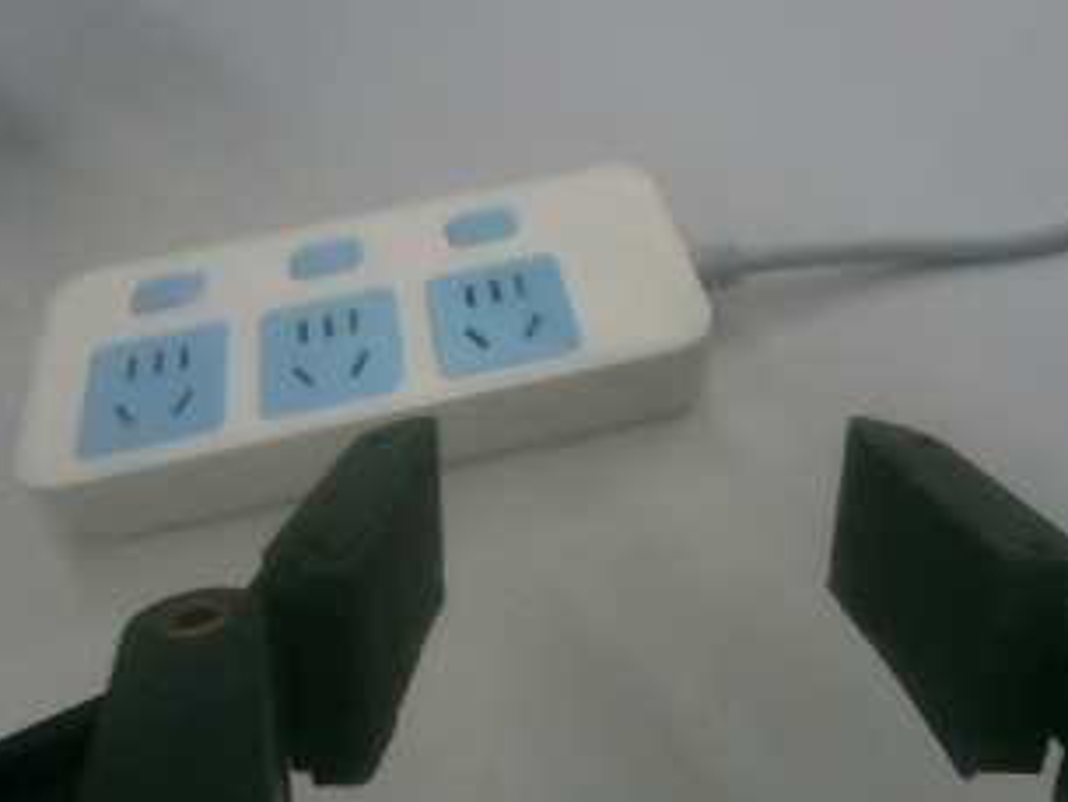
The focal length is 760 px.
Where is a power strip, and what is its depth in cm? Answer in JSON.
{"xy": [495, 309], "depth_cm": 18.8}
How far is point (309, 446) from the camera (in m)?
0.176
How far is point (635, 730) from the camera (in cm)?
16.0
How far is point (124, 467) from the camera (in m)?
0.169
